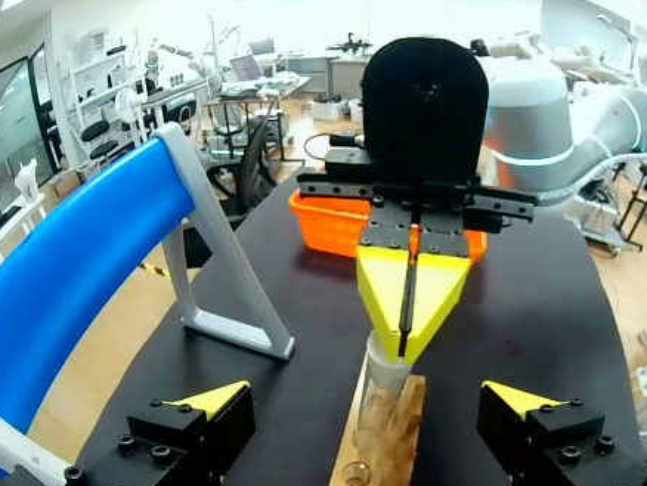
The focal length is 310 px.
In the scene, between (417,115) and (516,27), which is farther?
(516,27)

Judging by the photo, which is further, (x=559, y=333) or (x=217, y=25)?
(x=217, y=25)

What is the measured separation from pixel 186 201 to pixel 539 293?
49.3 cm

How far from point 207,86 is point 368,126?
283.0 cm

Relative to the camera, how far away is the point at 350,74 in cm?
354.2

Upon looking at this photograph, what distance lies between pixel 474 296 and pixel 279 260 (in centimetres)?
30.4

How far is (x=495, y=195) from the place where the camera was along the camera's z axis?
0.512ft

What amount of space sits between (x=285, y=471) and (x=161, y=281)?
5.349ft

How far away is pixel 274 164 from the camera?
262.2 centimetres

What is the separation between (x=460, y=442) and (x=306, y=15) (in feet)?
19.272

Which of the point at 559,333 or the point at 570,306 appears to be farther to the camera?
the point at 570,306

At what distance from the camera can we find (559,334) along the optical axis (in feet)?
1.118

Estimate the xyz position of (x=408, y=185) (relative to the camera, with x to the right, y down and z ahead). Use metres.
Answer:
(0.045, -0.031, 0.162)

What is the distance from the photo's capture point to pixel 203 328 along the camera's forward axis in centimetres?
38.5

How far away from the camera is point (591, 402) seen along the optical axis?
24.8 centimetres

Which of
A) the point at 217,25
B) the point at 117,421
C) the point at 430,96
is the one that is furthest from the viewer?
the point at 217,25

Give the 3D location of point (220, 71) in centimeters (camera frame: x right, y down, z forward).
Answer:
(-97.6, -157.5, 246.5)

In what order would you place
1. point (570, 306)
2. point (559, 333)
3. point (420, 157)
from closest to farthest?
point (420, 157)
point (559, 333)
point (570, 306)

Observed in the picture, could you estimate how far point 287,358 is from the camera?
351 mm

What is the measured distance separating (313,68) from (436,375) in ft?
17.813

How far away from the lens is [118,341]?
1289 mm

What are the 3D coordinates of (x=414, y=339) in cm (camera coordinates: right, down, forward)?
(3.2, 3.4, 10.3)

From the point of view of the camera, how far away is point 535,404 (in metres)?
0.063
